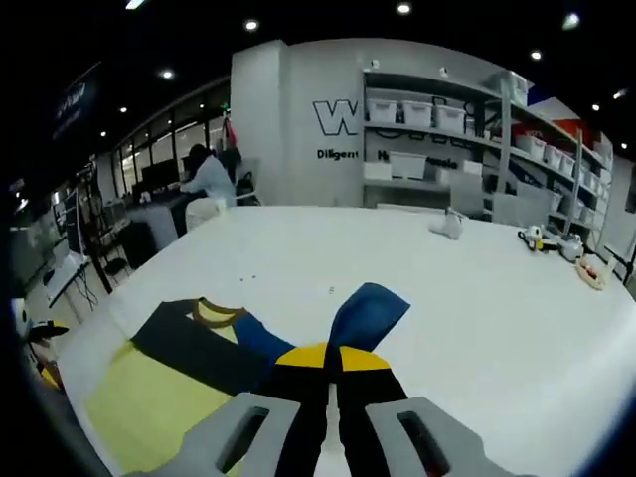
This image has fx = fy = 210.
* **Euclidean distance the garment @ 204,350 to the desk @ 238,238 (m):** 0.475
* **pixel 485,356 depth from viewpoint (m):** 0.263
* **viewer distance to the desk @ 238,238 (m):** 0.706
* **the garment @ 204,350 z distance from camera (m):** 0.295
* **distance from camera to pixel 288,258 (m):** 0.582
